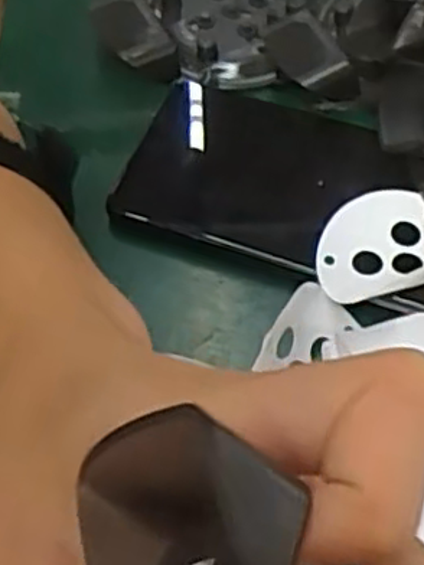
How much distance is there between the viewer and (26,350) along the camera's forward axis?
19.8 cm

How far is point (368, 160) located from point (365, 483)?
208mm

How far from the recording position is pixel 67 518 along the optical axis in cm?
15.5

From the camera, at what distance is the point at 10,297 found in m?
0.218

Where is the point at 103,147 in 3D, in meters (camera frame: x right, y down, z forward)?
(-0.044, -0.055, 0.339)

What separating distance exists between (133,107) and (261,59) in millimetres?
59

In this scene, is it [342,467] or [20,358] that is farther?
[20,358]

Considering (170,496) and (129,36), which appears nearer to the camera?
(170,496)

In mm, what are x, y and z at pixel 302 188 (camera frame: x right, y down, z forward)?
(34, -36, 316)

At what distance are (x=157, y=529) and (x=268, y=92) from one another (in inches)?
9.08

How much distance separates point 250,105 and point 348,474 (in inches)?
9.32

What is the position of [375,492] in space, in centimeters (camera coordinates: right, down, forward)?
(2.3, 3.0, 12.4)

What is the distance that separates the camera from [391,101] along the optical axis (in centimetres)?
32.5

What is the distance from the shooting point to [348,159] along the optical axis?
0.318 m

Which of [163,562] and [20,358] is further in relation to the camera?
[20,358]

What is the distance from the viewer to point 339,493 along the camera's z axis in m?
0.125

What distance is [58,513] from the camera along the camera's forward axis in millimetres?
155

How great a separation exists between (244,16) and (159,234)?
12.1 centimetres

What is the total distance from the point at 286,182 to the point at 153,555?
0.195 metres

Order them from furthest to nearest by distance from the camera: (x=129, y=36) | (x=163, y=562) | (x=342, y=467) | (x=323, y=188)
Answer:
(x=129, y=36), (x=323, y=188), (x=163, y=562), (x=342, y=467)

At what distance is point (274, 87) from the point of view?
1.120 ft

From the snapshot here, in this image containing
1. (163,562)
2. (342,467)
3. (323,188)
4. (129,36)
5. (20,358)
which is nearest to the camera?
(342,467)

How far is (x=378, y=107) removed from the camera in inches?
12.91
